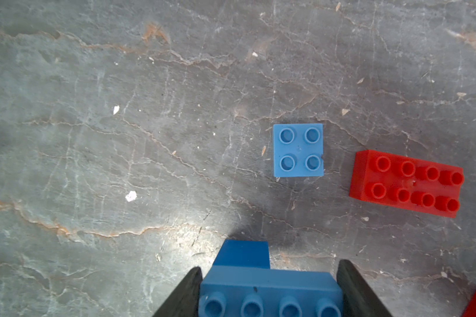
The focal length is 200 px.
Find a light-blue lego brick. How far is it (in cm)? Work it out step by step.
Location: (297, 139)
Opposite edges: (297, 124), (298, 176)
Span in the image = sqrt((298 - 297)**2 + (176 - 124)**2) = 52 px
True span ~ 3.1 cm
Distance = focal length * true span / span in the image = 200 * 3.1 / 52 = 11.9 cm
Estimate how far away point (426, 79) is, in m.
0.15
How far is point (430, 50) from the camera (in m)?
0.15
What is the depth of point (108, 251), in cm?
14.2
